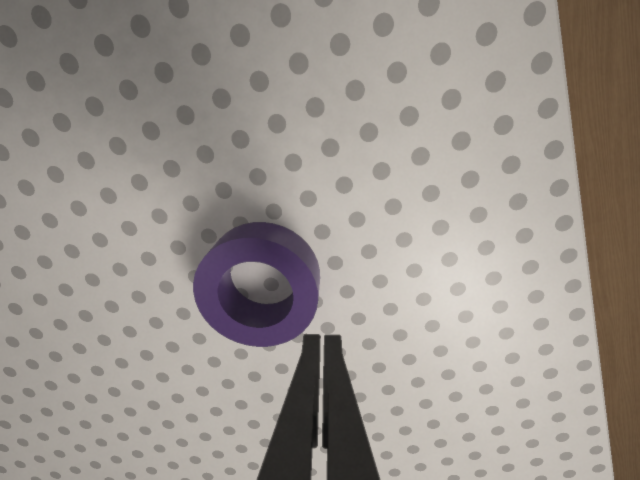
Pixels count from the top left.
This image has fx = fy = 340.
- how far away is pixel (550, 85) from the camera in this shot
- 0.124 m
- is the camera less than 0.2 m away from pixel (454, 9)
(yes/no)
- Yes
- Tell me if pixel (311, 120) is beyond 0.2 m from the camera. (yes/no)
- No
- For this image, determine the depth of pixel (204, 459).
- 0.210 m
